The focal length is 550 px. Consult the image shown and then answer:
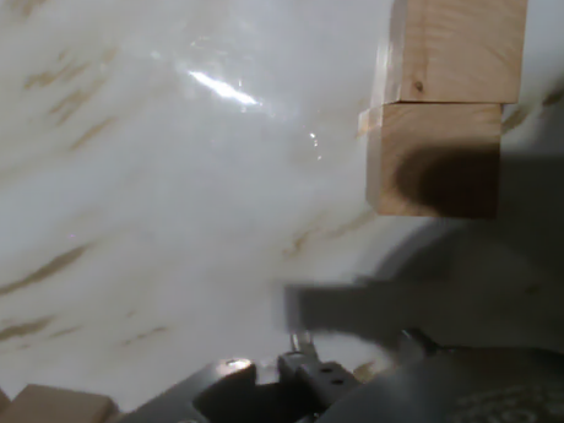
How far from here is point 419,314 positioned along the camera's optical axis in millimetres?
299

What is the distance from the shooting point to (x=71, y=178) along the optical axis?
0.975ft

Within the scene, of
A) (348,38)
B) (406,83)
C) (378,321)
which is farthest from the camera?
(378,321)

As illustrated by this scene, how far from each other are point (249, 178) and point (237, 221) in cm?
2.4

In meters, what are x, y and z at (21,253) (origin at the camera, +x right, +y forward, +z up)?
(-0.146, 0.306, -0.023)

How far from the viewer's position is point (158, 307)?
0.307 m

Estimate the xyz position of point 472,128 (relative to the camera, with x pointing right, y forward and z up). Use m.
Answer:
(0.079, 0.234, 0.035)

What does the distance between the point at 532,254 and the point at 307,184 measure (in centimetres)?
12.1

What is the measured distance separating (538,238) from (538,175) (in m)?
0.032

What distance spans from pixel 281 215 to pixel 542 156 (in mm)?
134

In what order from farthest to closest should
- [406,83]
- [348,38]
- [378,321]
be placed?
[378,321], [348,38], [406,83]

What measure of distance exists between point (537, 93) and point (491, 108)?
0.062 meters

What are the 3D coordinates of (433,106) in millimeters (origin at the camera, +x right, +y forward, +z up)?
(63, 233, 44)

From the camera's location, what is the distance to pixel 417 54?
230 mm

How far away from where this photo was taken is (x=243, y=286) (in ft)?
0.990

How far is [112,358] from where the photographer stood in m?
0.313

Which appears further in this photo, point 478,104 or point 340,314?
point 340,314

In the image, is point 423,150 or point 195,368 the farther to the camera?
point 195,368

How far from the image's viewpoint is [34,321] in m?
0.313

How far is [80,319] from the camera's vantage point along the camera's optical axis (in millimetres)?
311

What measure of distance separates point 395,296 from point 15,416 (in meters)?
0.209

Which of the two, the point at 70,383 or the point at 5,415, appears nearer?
the point at 5,415

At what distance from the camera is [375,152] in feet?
0.829
